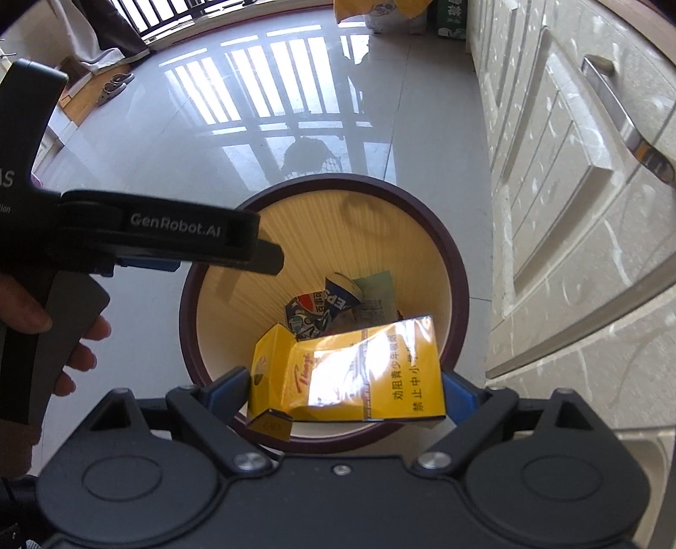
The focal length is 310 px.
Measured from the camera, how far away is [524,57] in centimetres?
25.3

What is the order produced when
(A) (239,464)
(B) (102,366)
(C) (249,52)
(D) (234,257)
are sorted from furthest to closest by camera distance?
(C) (249,52) → (B) (102,366) → (D) (234,257) → (A) (239,464)

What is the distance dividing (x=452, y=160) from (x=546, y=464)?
2.158 ft

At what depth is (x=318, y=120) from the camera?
0.71 metres

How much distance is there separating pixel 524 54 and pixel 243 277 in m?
0.43

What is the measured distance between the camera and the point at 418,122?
0.65 metres

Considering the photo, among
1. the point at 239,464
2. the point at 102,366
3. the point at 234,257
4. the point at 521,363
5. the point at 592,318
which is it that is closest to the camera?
the point at 239,464

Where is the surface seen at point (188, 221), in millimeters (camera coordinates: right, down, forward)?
(-56, -26, 99)

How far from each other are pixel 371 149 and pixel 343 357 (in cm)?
61.7

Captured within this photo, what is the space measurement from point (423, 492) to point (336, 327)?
0.34m

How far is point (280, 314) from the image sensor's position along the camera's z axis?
42.1 cm

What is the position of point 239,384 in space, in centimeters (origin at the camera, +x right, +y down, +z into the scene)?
(-4.4, 3.7, 12.1)

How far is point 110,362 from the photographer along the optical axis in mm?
541

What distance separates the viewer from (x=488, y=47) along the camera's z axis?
1.495 ft

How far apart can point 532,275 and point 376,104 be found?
0.66 meters

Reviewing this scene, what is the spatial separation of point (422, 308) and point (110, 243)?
29.8cm

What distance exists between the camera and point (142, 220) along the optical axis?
9.0 cm

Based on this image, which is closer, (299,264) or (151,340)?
(299,264)

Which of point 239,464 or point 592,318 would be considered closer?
point 239,464

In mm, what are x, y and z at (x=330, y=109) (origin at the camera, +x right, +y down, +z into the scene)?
(-40, -483, 722)

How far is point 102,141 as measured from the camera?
3.201ft

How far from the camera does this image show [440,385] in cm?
11.4

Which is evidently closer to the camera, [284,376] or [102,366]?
[284,376]
